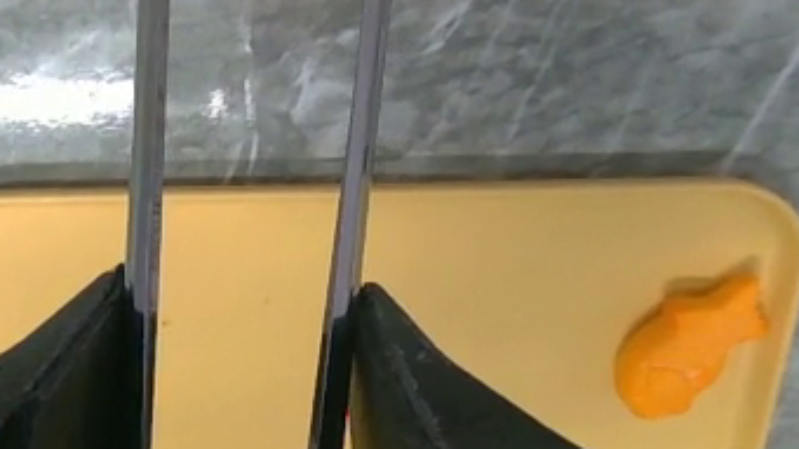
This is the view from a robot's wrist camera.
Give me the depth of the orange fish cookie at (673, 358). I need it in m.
Around 0.321 m.
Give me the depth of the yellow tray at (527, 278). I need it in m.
Around 0.326 m.
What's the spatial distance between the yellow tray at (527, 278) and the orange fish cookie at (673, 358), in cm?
Around 5.7 cm.
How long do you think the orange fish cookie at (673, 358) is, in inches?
Around 2.5 in.
